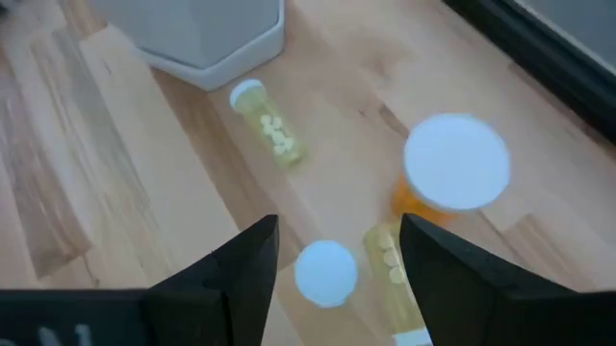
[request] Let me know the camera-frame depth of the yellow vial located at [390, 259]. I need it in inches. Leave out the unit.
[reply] 7.3
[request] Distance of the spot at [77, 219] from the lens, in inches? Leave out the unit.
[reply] 8.6
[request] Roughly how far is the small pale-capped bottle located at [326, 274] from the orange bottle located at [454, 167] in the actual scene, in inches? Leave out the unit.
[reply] 2.8
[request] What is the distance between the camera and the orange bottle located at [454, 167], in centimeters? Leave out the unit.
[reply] 13.3
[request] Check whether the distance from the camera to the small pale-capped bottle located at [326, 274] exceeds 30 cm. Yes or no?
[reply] no
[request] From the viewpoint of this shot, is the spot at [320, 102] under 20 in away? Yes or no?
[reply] yes
